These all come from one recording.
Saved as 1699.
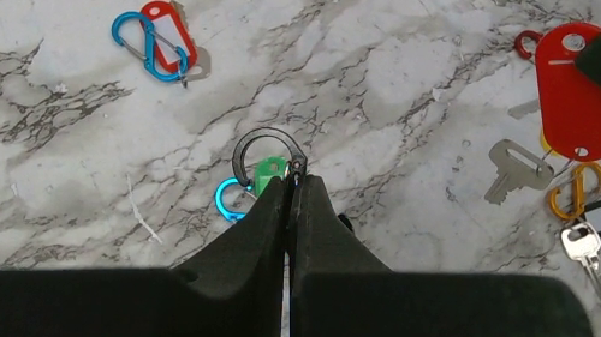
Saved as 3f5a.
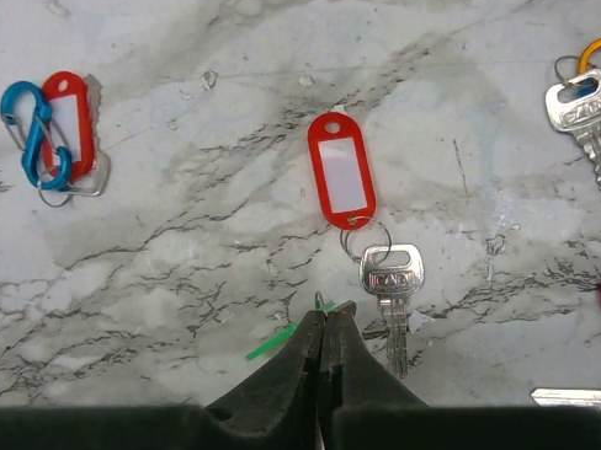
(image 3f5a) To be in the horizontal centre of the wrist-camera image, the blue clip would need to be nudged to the right.
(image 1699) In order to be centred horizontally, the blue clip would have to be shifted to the right.
